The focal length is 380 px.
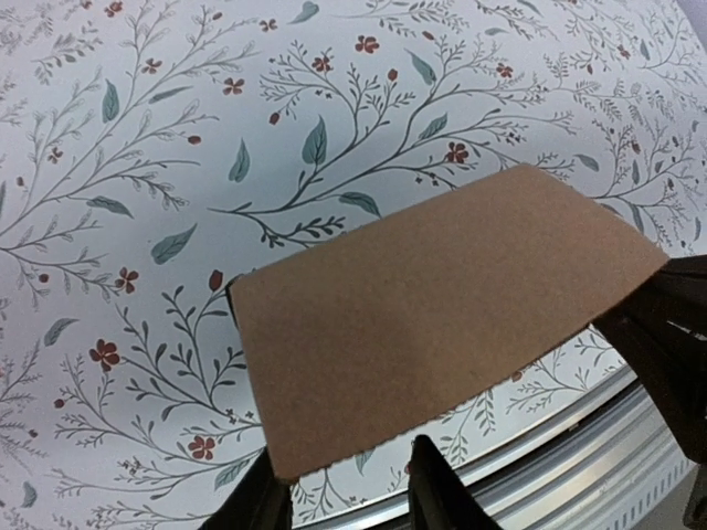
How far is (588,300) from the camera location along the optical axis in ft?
0.256

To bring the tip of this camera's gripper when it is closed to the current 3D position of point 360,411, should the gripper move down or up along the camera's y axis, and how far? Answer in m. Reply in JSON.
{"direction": "up", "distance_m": 0.024}

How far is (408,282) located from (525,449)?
20.7 centimetres

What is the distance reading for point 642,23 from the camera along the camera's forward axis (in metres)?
0.290

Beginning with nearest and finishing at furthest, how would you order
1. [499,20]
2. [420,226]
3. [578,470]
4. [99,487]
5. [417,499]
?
1. [417,499]
2. [420,226]
3. [99,487]
4. [578,470]
5. [499,20]

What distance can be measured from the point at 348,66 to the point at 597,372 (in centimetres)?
27.5

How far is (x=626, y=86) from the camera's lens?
265 millimetres

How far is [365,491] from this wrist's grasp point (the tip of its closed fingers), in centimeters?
13.3

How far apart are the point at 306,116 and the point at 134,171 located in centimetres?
11.0

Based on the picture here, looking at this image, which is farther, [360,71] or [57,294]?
[360,71]

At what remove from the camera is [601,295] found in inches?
3.09

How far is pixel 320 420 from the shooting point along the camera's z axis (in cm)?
6.7

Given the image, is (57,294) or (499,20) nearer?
(57,294)

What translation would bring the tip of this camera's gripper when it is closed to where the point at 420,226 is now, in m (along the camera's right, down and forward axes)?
(0.020, -0.062, 0.013)

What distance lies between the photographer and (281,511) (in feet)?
0.253

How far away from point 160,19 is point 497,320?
282 mm

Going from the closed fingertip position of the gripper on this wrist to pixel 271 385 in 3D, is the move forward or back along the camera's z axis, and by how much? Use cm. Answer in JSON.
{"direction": "back", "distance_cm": 1.8}

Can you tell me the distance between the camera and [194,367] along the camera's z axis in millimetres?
190

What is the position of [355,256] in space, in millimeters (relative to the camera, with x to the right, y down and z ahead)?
(1, -1, 101)

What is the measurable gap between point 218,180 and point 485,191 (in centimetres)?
15.0

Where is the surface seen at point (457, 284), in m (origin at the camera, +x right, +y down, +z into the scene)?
(0.026, 0.006, 0.089)

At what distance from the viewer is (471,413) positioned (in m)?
0.209

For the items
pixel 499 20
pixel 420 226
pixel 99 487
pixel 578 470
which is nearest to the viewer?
pixel 420 226

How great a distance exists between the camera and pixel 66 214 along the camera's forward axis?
0.186 meters

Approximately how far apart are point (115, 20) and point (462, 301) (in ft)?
0.982

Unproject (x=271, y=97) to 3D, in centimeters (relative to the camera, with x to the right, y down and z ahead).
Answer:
(-4.8, -9.9, 21.3)

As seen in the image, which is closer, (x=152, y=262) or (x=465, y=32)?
(x=152, y=262)
